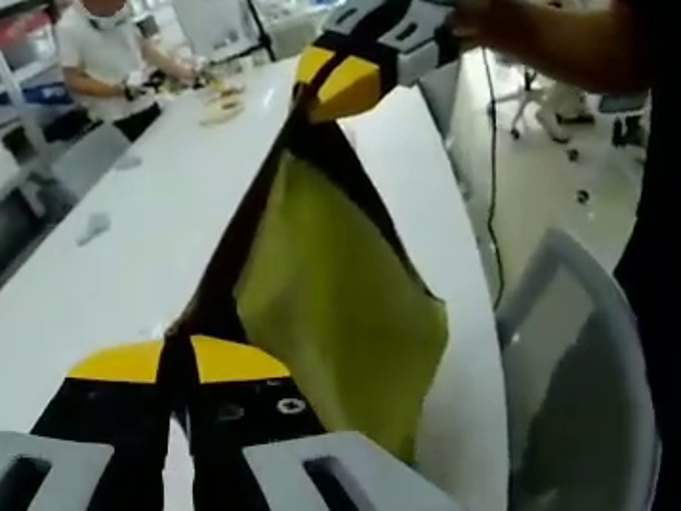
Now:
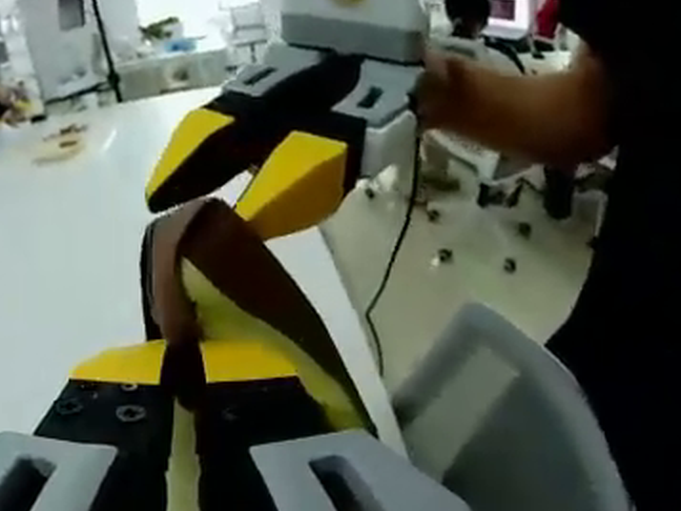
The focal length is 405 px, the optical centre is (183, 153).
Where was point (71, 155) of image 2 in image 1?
[234, 115]
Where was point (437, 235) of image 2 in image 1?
[576, 175]
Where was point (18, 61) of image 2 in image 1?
[168, 32]
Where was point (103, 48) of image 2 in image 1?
[251, 12]
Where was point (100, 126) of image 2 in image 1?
[256, 86]
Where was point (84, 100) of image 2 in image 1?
[240, 62]
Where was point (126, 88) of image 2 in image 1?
[278, 47]
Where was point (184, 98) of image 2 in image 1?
hidden
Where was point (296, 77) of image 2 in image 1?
moved
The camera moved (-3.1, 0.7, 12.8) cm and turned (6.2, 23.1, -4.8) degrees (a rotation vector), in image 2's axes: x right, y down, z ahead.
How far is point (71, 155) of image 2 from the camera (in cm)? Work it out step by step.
Match in image 1: (234, 115)
Lens distortion: small
Without the rotation = (234, 115) rotated by (-6.2, -23.1, 4.8) degrees = (69, 156)
Disparity in x = 69 - 71 = -2 px, too small to triangulate
Estimated depth ≈ 141.9 cm
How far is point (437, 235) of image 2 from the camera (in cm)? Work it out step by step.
Match in image 1: (576, 175)
Lens distortion: too large to triangulate
Estimated depth ≈ 168.4 cm
